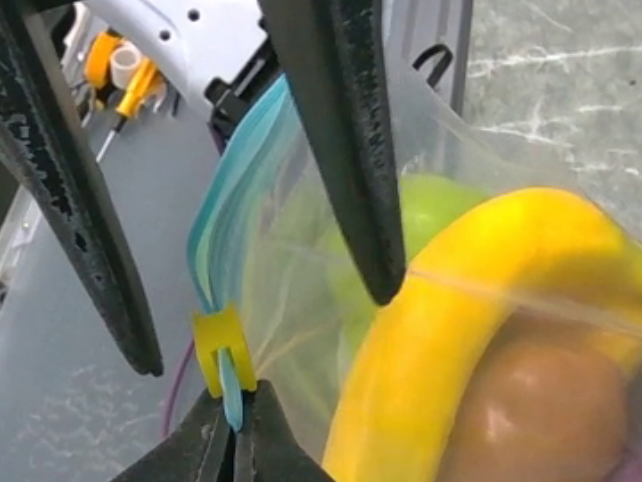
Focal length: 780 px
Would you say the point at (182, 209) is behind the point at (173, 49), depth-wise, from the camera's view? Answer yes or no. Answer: Yes
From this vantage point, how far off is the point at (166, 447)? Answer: About 4.0 inches
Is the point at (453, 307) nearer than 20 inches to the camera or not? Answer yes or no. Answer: Yes
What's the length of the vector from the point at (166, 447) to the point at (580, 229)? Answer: About 6.9 inches
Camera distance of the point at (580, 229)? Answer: About 9.5 inches
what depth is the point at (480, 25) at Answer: About 22.8 inches
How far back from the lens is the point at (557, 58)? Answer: About 20.3 inches
